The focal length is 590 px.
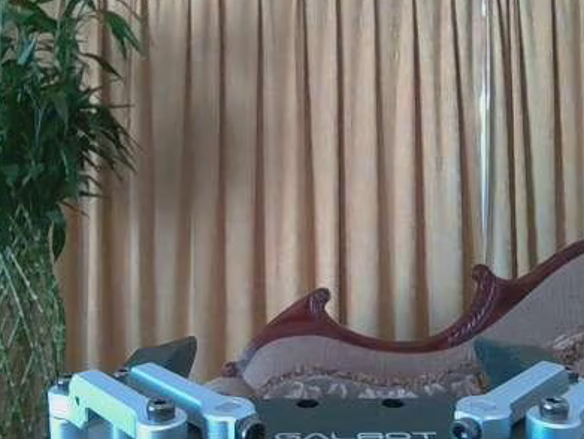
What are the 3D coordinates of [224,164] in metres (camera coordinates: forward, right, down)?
(2.653, -0.300, -0.246)

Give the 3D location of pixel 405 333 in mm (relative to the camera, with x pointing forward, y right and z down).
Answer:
(2556, 496, 498)

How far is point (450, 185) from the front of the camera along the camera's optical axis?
2536 mm

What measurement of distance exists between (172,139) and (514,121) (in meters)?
1.53

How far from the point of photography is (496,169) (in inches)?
99.94

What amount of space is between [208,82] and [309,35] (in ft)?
1.67

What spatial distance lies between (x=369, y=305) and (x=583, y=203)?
1044 millimetres

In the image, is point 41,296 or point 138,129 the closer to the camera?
point 41,296

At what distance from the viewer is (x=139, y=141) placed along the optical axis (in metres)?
2.67

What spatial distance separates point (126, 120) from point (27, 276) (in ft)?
3.15

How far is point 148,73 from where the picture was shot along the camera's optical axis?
2.68 metres

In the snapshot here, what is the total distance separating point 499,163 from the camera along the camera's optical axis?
254.0cm

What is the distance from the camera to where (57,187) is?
198.8 cm

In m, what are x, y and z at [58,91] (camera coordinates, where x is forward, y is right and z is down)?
(1.965, -0.774, -0.426)

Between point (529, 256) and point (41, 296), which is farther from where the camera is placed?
point (529, 256)

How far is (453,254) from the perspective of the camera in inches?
99.25

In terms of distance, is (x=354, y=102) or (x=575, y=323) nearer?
(x=575, y=323)

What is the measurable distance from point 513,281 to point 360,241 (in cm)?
72.4

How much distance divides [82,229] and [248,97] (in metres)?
0.96

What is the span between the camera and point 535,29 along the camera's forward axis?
2.58 m

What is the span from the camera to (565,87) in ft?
8.43
